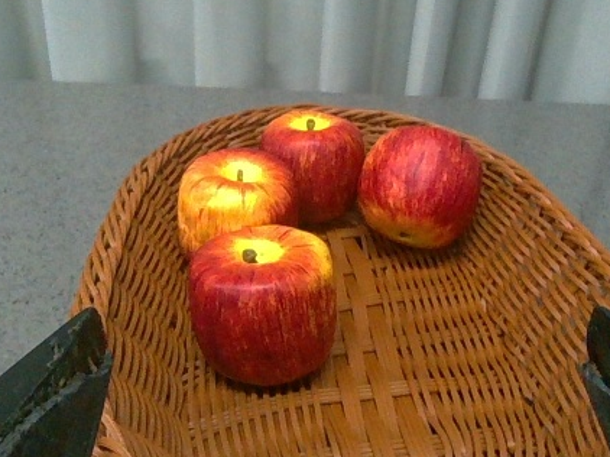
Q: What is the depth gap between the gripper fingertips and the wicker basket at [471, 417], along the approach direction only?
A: 93 mm
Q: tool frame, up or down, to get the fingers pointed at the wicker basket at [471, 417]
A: down
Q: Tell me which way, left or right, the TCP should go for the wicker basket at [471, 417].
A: right
